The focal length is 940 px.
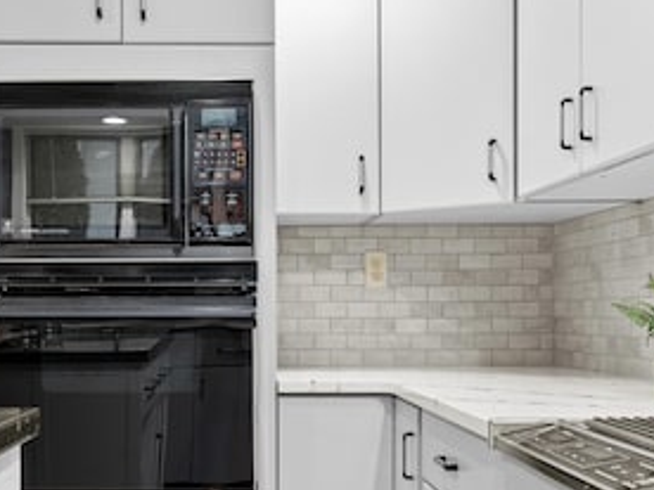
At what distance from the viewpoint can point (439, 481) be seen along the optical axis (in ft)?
6.64

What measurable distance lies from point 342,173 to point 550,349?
965mm

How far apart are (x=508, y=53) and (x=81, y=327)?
1.37m

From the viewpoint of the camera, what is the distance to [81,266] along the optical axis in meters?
2.48

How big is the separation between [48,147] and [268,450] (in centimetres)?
99

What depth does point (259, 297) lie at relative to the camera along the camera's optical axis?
8.20ft

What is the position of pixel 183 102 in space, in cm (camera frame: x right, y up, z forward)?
(-38, 37, 252)

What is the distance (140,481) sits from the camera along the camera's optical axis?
2.42m

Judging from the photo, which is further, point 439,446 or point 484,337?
point 484,337

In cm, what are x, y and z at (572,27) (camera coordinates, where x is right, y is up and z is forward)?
(54, 48, 218)

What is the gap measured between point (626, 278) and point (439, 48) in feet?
2.71

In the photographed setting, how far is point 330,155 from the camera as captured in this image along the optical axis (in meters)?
2.80

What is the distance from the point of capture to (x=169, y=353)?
2442 millimetres

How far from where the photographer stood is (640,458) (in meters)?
1.20

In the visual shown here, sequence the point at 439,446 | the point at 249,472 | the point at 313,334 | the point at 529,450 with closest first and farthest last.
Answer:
1. the point at 529,450
2. the point at 439,446
3. the point at 249,472
4. the point at 313,334

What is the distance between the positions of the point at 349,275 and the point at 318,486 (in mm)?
861

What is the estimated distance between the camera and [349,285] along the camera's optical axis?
10.3ft

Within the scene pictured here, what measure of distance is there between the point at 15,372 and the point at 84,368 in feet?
0.59

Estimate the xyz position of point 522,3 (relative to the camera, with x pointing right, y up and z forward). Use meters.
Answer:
(0.51, 0.62, 2.55)

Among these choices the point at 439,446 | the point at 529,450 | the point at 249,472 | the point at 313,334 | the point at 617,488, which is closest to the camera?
the point at 617,488

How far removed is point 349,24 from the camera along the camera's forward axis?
282 cm

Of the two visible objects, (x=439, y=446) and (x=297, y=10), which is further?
(x=297, y=10)
